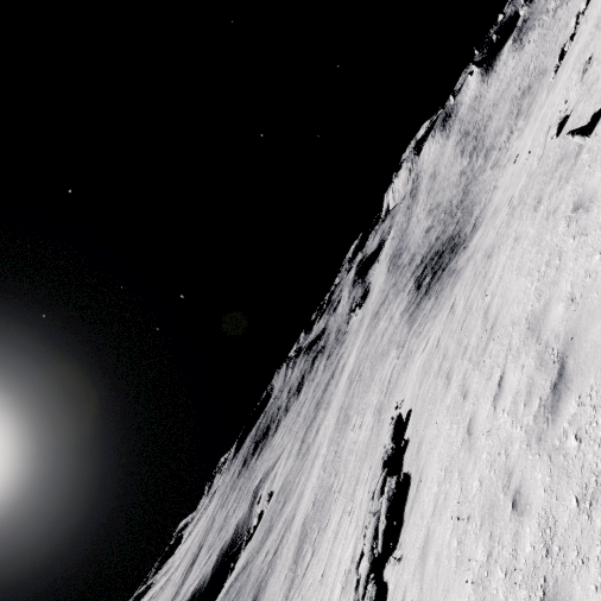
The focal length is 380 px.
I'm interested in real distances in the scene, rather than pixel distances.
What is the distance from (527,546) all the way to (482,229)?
25.2 meters

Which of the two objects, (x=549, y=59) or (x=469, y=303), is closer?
(x=469, y=303)

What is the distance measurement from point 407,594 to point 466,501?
2505 mm

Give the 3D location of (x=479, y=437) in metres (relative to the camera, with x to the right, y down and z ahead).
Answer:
(2.90, 2.19, 6.08)

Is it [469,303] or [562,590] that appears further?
[469,303]

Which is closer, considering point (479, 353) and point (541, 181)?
point (479, 353)

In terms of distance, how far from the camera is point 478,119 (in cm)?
7611

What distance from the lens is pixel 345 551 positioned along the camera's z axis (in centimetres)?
2227

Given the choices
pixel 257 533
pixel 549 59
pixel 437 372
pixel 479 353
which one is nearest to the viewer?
pixel 479 353

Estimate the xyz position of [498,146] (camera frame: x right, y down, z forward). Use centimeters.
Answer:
(2741, -2118, 5082)

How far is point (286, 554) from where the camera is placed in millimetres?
42582

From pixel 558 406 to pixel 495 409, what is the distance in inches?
79.1

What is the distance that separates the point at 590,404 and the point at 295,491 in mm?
69483

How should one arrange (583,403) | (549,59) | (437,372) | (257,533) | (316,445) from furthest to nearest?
(257,533), (316,445), (549,59), (437,372), (583,403)

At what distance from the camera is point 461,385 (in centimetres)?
880

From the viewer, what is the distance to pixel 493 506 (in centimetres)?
458

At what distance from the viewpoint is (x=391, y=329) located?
1589 inches

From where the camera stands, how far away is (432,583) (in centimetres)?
547

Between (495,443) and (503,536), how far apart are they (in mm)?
1475

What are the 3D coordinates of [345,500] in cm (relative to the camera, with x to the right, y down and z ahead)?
(331, 1421, 2741)

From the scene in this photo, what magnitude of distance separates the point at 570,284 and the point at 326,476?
38.6 meters

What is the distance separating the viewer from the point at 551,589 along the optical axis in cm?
295

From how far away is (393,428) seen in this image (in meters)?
15.4
